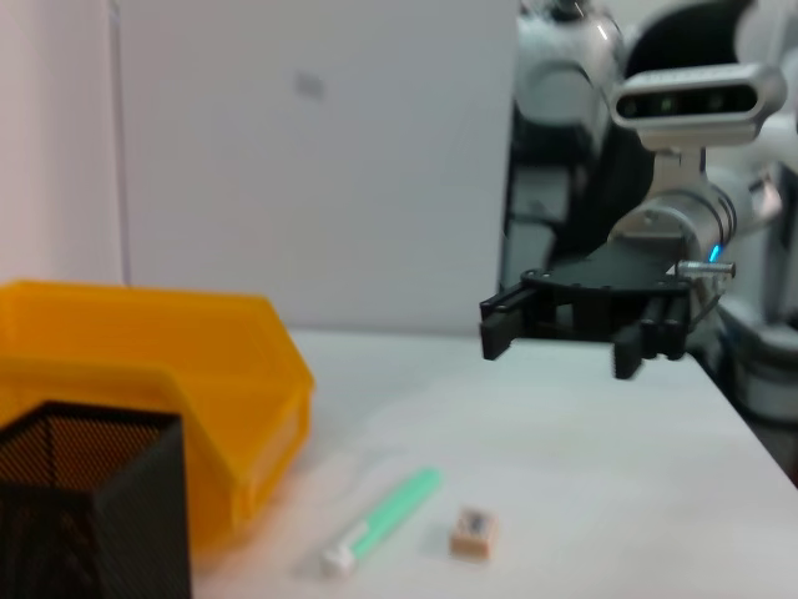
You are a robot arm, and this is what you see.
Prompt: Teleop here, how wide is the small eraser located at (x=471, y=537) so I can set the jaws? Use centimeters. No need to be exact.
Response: 2 cm.

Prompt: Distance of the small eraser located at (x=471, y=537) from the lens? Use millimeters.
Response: 427 mm.

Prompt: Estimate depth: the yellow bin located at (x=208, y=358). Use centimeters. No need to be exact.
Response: 52 cm.

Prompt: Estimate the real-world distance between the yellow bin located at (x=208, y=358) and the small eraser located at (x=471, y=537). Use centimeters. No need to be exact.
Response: 21 cm.

